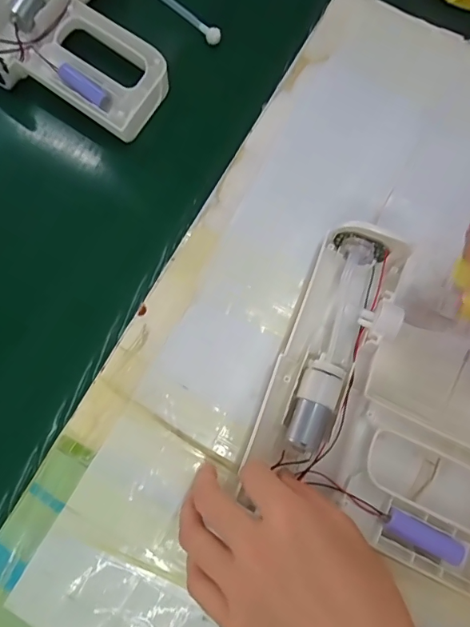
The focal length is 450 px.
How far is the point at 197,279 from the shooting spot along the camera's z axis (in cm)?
34.6

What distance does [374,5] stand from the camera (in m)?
0.436

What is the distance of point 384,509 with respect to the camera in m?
0.289

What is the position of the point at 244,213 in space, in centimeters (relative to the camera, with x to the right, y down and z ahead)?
(0.7, -8.2, 36.8)

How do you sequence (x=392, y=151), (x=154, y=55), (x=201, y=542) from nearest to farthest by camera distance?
(x=201, y=542), (x=154, y=55), (x=392, y=151)

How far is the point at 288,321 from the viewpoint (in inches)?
13.42

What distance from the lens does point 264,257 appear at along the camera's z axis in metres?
0.355

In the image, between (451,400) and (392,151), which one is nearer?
(451,400)

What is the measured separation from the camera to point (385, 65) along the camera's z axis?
436mm

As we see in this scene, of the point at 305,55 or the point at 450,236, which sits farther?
the point at 450,236

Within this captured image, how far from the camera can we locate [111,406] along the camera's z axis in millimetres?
319

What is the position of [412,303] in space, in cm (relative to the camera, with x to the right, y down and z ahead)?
(13.7, -0.8, 35.0)

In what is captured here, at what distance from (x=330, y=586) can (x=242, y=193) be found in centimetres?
28.2

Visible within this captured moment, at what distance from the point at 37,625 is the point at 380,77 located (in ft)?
1.703

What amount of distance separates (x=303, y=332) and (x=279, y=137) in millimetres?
180

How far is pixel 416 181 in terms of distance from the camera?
0.459 meters

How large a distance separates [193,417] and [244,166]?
0.211 m

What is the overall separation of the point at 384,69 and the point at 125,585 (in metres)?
0.484

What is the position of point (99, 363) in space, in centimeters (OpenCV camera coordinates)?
(-10.6, 3.9, 34.4)

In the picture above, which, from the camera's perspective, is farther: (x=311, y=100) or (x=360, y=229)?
(x=311, y=100)

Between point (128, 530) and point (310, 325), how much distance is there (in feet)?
0.619

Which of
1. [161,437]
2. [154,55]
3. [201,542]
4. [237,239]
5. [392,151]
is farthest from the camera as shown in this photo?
[392,151]

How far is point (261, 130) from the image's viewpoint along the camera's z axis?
390 millimetres
